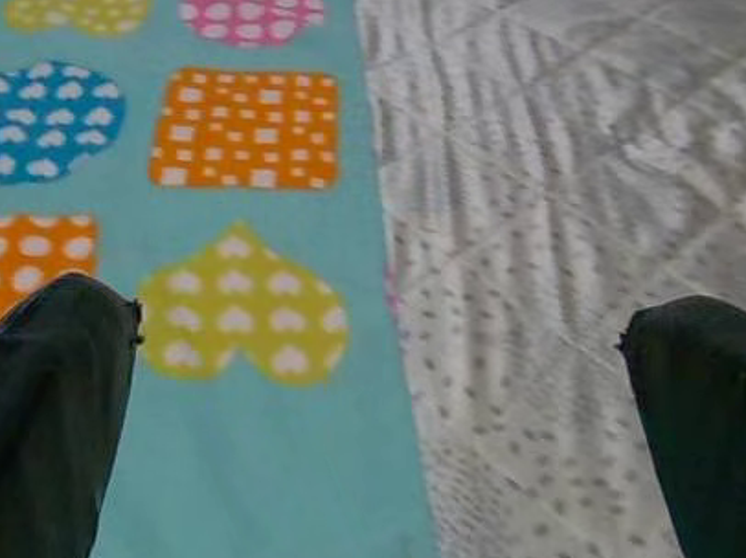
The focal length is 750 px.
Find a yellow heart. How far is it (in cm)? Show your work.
Location: (232, 300)
Endpoints: (139, 296), (345, 310)
Size in the image = √((345 − 139)² + (310 − 296)²) = 206 px
Real size ≈ 12.5 cm
Depth = focal length × real size ÷ size in the image = 750 × 12.5 ÷ 206 = 45.5 cm
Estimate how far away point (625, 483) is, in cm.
40.3
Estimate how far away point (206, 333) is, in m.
0.441
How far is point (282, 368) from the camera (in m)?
0.430
